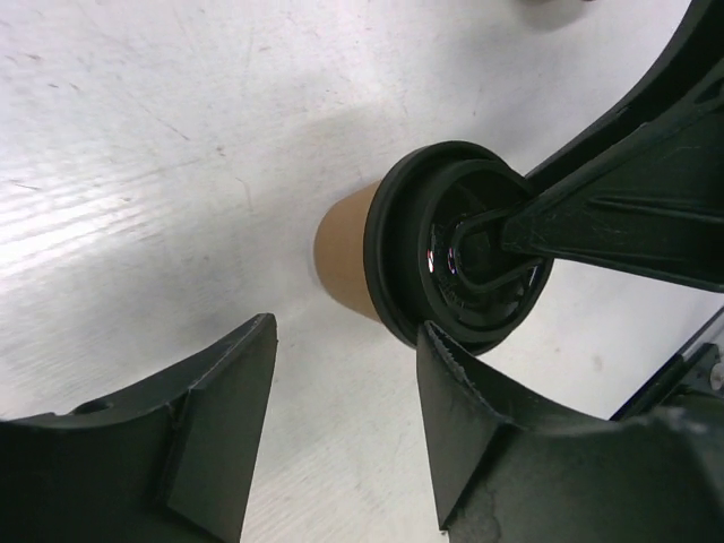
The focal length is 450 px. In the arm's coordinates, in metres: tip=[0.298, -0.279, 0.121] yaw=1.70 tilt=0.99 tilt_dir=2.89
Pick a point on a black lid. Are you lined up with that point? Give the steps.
Black lid: at (438, 266)
Going straight down, the gripper lands at: (261, 308)
Gap right in the image ≈ 0.035 m
Gap up in the image ≈ 0.021 m
Image right, in the arm's axes = (cos(yaw), sin(yaw)) = (cos(1.70), sin(1.70)) = (-0.129, 0.992)
Image up, in the arm's axes = (-sin(yaw), cos(yaw)) = (-0.992, -0.129)
Move = gap right * image right + gap up * image up = 0.035 * (-0.129, 0.992) + 0.021 * (-0.992, -0.129) = (-0.025, 0.032) m
Target = tip + move = (0.298, -0.279) + (-0.025, 0.032) = (0.273, -0.247) m
Length of the move = sqrt((-0.025)^2 + 0.032^2) = 0.041 m
Lined up (within 0.02 m)? 0.041 >= 0.02, so no
